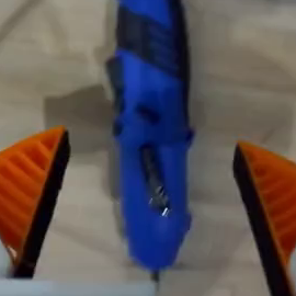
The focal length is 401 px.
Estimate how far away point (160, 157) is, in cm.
25.8
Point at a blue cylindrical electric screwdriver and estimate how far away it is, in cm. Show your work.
Location: (148, 105)
Edge pixels: (114, 120), (187, 115)
Size in the image = √((187 − 114)² + (120 − 115)²) = 73 px
Physical size ≈ 4.8 cm
Depth = focal length × physical size / size in the image = 401 × 4.8 / 73 = 26.4 cm
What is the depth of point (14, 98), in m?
0.28
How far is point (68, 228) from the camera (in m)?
0.30
